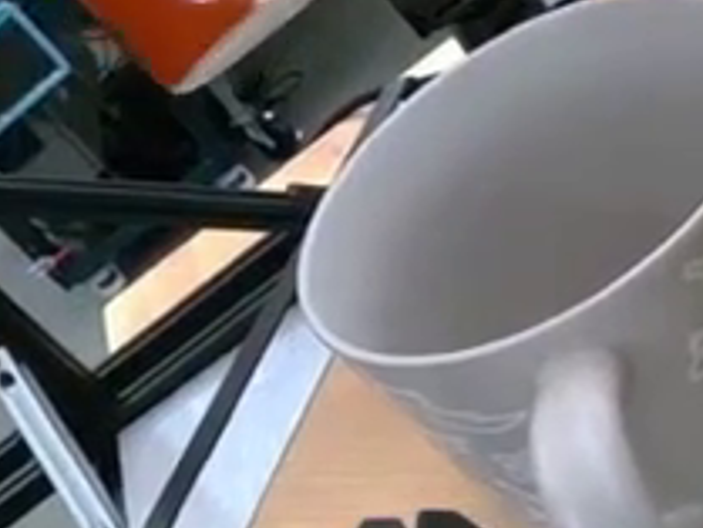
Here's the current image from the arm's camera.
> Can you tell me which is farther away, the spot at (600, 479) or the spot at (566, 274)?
the spot at (566, 274)
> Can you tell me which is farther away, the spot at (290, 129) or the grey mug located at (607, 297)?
the spot at (290, 129)
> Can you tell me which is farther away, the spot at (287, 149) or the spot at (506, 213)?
the spot at (287, 149)
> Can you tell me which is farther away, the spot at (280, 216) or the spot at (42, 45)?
the spot at (42, 45)
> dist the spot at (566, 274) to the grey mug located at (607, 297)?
0.076 metres
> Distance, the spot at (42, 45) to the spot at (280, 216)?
1.928 metres
